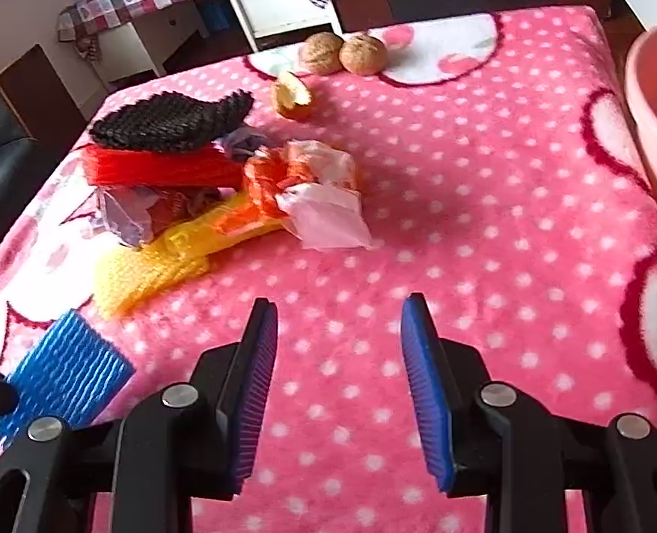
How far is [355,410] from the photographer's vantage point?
0.183m

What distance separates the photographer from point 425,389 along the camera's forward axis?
0.299 ft

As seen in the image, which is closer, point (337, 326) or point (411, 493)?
point (411, 493)

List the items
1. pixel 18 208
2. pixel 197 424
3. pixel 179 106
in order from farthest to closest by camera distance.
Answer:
pixel 18 208
pixel 179 106
pixel 197 424

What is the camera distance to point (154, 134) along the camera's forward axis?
0.748ft

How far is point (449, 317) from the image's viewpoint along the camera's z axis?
19.6 centimetres

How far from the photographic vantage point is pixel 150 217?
0.244m

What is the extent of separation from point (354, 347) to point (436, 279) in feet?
0.162

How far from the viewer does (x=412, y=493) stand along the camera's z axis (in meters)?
0.153

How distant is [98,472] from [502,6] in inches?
58.15

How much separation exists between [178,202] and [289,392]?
0.417 ft

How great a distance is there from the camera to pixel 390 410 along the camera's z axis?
0.177 m

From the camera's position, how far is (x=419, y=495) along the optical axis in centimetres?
15.1

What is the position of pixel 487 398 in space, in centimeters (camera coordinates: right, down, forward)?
(2.9, 2.5, 8.0)

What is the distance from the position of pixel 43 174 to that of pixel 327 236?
44.15 inches

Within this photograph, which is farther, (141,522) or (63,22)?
(63,22)

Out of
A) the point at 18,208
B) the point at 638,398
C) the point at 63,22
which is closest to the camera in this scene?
the point at 638,398

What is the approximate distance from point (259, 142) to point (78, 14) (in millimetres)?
1974

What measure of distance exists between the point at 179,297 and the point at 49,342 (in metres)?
0.081

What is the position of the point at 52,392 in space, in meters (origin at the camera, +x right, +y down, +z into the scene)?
(-0.137, 0.069, 0.197)

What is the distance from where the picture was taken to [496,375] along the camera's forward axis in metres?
0.171

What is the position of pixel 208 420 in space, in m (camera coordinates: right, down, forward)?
(-0.022, 0.029, 0.080)

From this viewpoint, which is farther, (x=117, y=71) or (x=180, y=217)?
(x=117, y=71)
